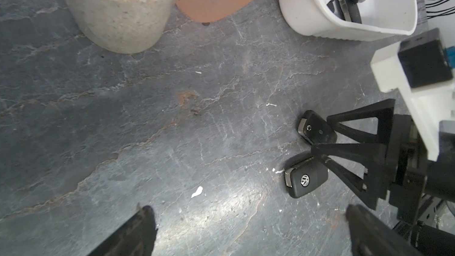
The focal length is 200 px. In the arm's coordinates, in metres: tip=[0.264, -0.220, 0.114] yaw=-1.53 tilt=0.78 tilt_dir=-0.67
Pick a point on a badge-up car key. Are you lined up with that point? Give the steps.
Badge-up car key: pixel (306, 175)
Going straight down, the gripper lands at: (186, 168)
Gap right in the image ≈ 0.133 m
Gap up in the image ≈ -0.019 m
Image right, in the arm's axes = (cos(yaw), sin(yaw)) = (cos(-1.53), sin(-1.53)) = (0.041, -0.999)
Image up, in the arm's axes = (-sin(yaw), cos(yaw)) = (0.999, 0.041)
Move = gap right * image right + gap up * image up = 0.133 * (0.041, -0.999) + (-0.019) * (0.999, 0.041) = (-0.014, -0.134) m
Goal = tip + move = (0.264, -0.220) + (-0.014, -0.134) = (0.250, -0.354) m
Length of the move = sqrt((-0.014)^2 + (-0.134)^2) = 0.135 m
Lined up (within 0.02 m)? 0.135 >= 0.02, so no
